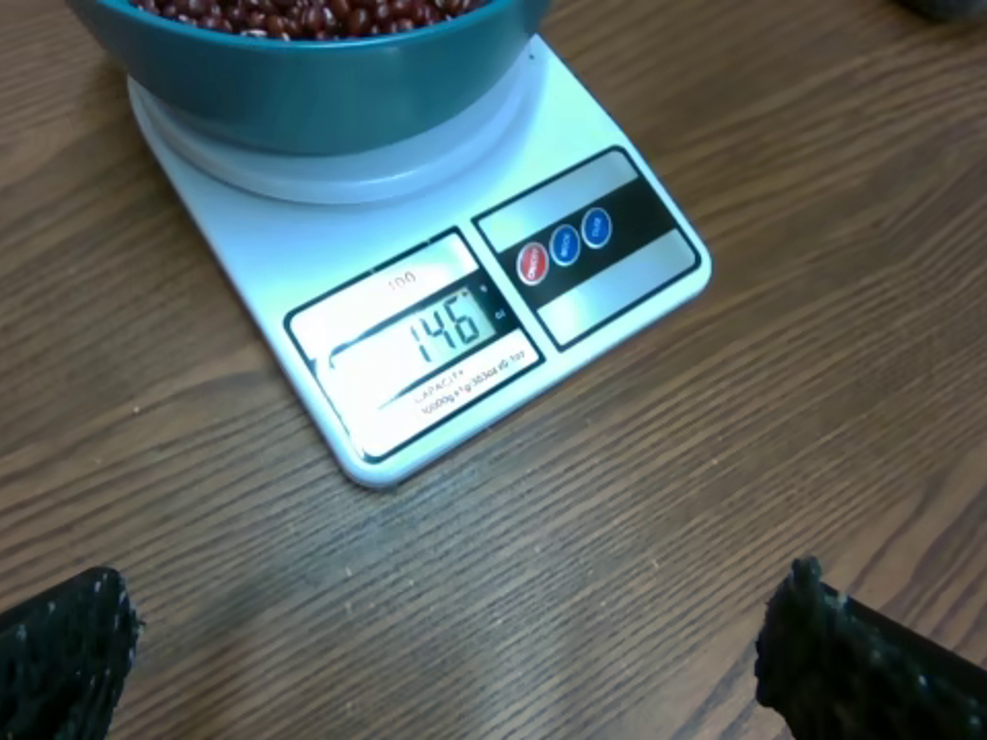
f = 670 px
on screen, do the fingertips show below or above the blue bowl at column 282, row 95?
below
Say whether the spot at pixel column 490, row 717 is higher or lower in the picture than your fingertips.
lower
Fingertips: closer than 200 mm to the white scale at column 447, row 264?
yep
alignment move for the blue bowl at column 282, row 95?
left by 44 mm, then up by 61 mm
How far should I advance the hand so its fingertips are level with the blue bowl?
about 108 mm
